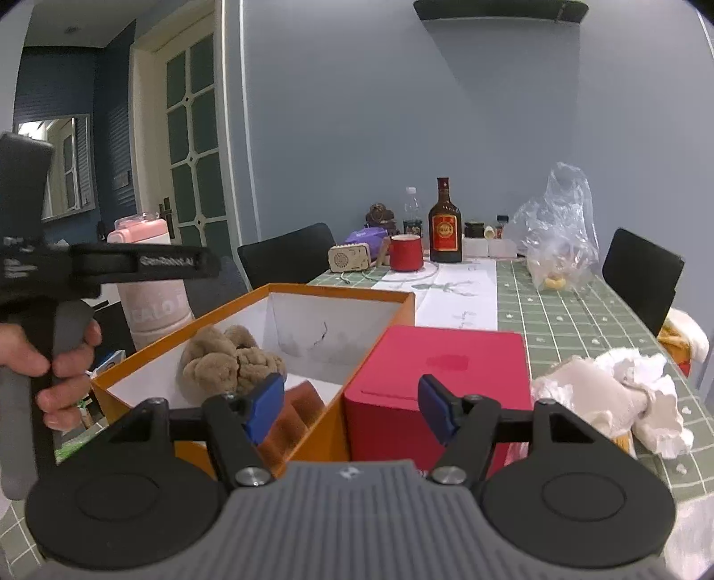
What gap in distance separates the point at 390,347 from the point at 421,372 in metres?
0.04

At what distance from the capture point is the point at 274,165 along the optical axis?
1.20 m

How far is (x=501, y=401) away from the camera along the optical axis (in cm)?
17.2

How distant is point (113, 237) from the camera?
0.26 meters

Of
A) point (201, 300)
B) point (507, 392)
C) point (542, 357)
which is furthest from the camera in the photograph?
point (201, 300)

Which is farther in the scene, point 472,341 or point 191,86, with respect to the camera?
point 191,86

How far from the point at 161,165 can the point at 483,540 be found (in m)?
2.06

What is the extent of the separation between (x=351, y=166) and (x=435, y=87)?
0.40 metres

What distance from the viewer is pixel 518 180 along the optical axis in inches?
35.78

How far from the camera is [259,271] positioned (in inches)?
30.56

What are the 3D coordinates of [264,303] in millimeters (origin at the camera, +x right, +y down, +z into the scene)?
(-119, 5, 444)

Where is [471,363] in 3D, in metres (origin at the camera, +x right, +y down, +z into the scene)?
(0.081, 0.044, 0.216)

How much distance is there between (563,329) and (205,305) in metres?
0.63

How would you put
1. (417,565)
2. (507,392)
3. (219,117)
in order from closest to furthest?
1. (417,565)
2. (507,392)
3. (219,117)

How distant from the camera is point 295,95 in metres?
1.07

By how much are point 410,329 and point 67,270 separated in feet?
0.81

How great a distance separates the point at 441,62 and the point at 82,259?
113.9cm

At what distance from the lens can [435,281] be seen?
0.77 m

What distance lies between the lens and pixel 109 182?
1.64 metres

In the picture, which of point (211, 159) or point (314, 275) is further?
point (211, 159)

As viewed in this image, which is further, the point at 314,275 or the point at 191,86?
the point at 191,86

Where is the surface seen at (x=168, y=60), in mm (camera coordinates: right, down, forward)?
(-1055, -1381, 1325)

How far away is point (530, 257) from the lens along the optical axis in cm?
63.6
